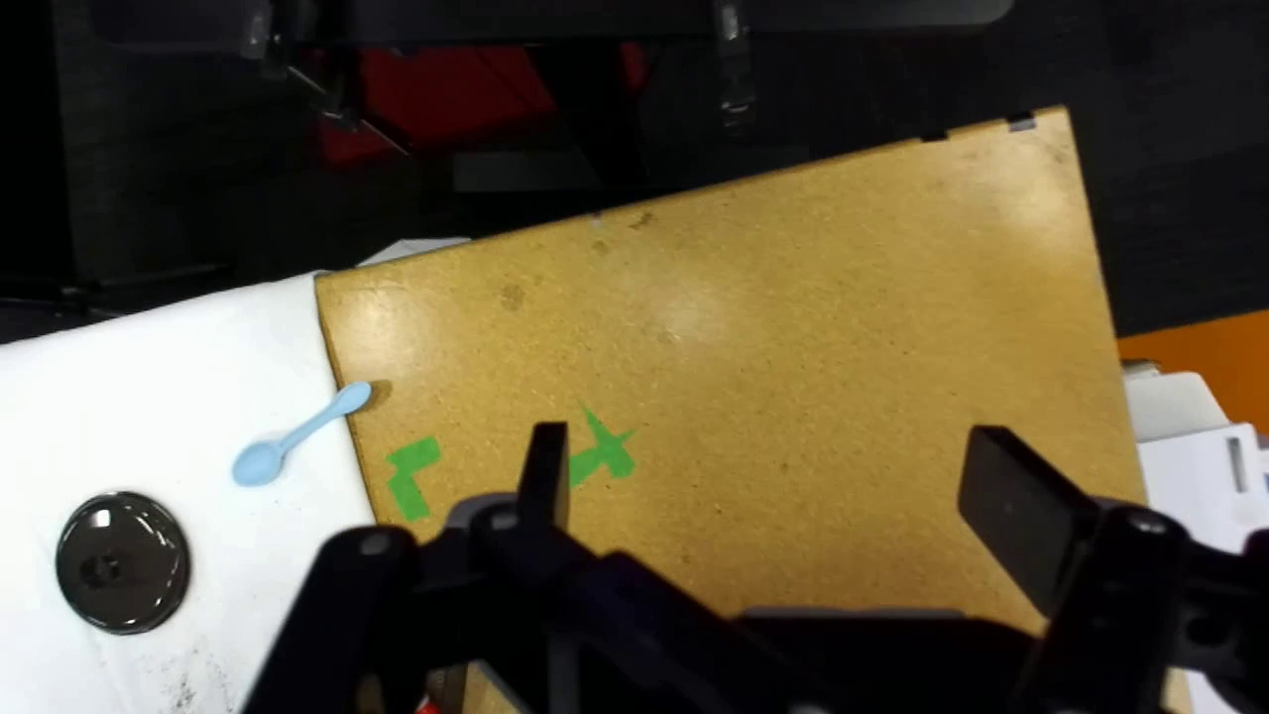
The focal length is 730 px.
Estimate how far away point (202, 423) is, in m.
0.601
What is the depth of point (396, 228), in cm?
127.7
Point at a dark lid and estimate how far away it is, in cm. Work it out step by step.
Location: (123, 562)
Endpoints: (111, 494), (134, 633)
Size in the image = sqrt((134 - 111)**2 + (633 - 494)**2) = 141 px
Actual size ~ 11.7 cm
Depth = focal length * actual size / size in the image = 730 * 11.7 / 141 = 60.6 cm
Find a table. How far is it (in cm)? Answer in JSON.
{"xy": [793, 297], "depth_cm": 55.3}
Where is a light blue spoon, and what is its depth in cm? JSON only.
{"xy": [297, 437], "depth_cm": 59.1}
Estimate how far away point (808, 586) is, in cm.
56.3
